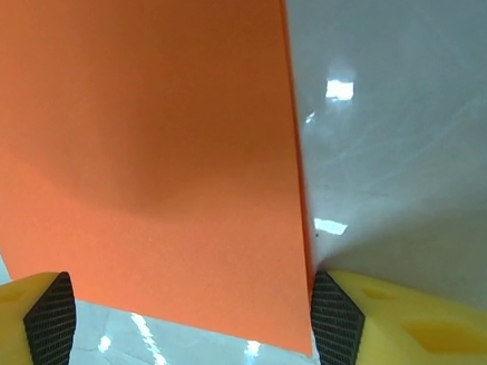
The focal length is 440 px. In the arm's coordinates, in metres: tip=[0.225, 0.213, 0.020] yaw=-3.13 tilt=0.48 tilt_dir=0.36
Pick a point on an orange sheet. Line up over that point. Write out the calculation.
Orange sheet: pixel (90, 7)
Spot straight below the gripper: (216, 249)
Error right in the picture ≈ -0.025 m
Error up in the picture ≈ 0.054 m
Picture right, in the arm's axes = (cos(yaw), sin(yaw)) = (cos(-3.13), sin(-3.13)) = (-1.000, -0.012)
Picture up, in the arm's axes = (-sin(yaw), cos(yaw)) = (0.012, -1.000)
Move = error right × picture right + error up × picture up = -0.025 × (-1.000, -0.012) + 0.054 × (0.012, -1.000) = (0.026, -0.054) m
Target = tip + move = (0.225, 0.213) + (0.026, -0.054) = (0.251, 0.159) m
Distance to move = √(0.026² + (-0.054)²) = 0.060 m
Lined up already (within 0.02 m)? 0.060 ≥ 0.02, so no
